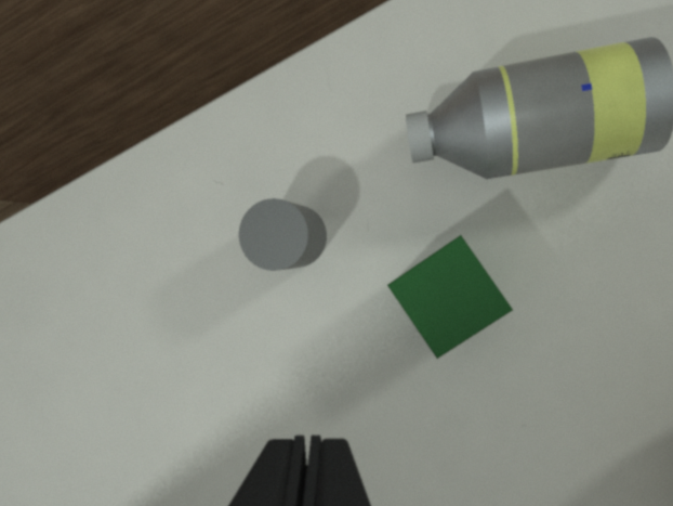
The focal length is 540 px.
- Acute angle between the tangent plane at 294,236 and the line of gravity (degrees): 90
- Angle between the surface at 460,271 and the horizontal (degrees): 0
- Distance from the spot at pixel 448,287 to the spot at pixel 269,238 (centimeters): 11.2
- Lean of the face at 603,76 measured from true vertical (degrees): 75
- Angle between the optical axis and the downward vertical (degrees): 12
